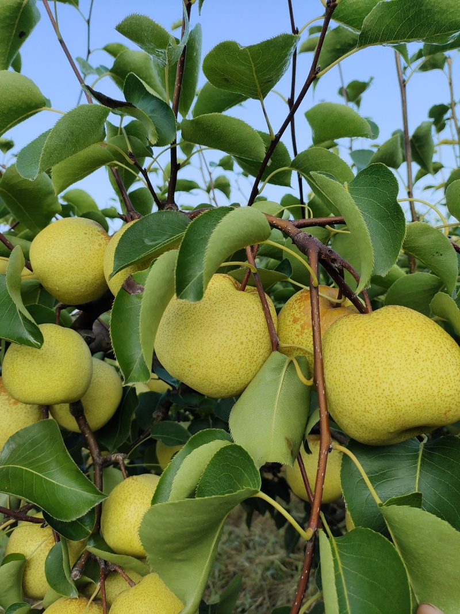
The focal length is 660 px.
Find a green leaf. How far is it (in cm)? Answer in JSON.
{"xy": [156, 300], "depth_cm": 35.5}
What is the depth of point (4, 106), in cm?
50.5
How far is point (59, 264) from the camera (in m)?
0.529
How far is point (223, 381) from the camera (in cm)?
42.6
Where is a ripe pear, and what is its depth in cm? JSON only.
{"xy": [215, 339], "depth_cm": 41.6}
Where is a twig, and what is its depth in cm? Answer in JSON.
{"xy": [407, 148], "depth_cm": 83.5}
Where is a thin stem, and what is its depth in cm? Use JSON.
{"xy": [263, 302], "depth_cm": 44.0}
